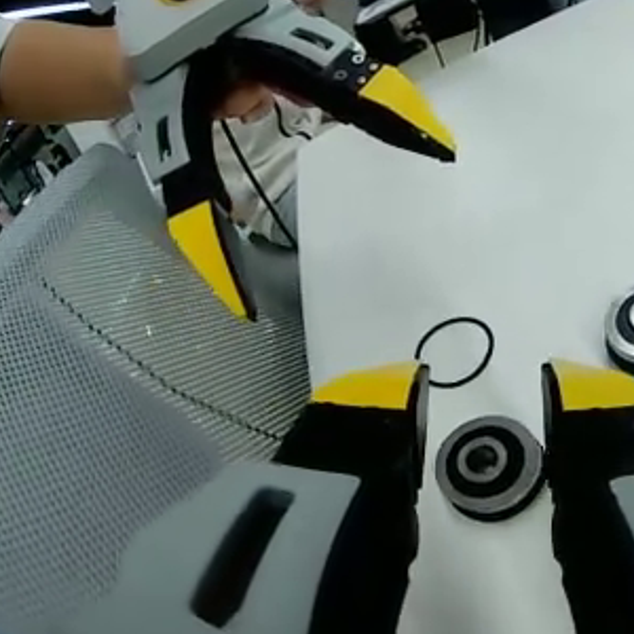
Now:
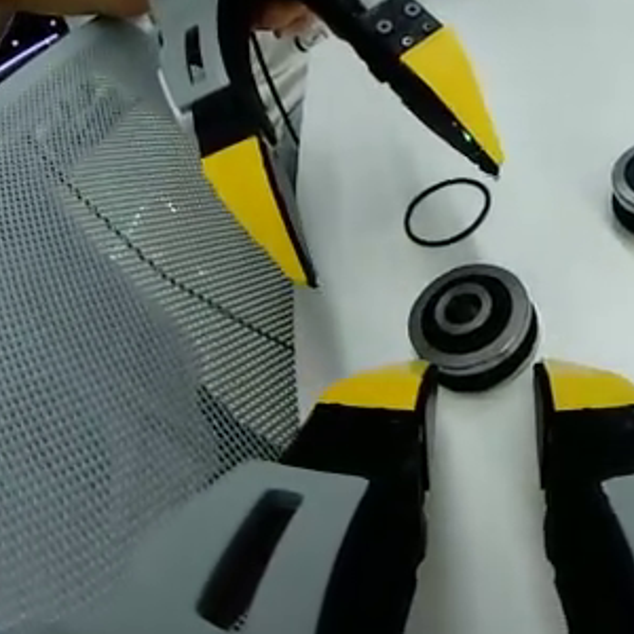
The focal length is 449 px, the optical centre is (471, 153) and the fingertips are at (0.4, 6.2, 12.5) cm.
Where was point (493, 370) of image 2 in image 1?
[513, 507]
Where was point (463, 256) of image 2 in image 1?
[475, 398]
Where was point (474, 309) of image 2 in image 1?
[492, 460]
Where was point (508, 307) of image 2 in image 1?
[521, 457]
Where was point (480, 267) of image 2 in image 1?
[493, 419]
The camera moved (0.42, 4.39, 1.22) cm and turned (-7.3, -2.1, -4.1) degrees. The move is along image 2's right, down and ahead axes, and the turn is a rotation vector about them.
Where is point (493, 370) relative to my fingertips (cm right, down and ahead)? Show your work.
Match in image 1: (513, 507)
Lens distortion: too large to triangulate
Depth by eye ≈ 12.2 cm
Right of the camera ≈ 0.7 cm
Down from the camera ≈ 6.4 cm
From the fingertips = (right, down, depth) - fingertips = (0.7, 6.4, 12.2) - (0.4, 6.2, 12.5) = (0.3, 0.2, -0.3) cm
Would the fingertips close on that exact spot? yes
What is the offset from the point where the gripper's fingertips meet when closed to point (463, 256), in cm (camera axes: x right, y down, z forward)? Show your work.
Match in image 1: (475, 398)
Lens distortion: too large to triangulate
Depth by eye ≈ 18.1 cm
Right of the camera = (x - centre x) · depth / focal length = (463 - 471) · 18.1 / 449 = -0.3 cm
Down from the camera = (y - centre y) · depth / focal length = (256 - 153) · 18.1 / 449 = 4.2 cm
From the fingertips = (right, down, depth) - fingertips = (-0.3, 4.2, 18.1) - (0.4, 6.2, 12.5) = (-0.7, -2.0, 5.6) cm
Would the fingertips close on that exact spot? no
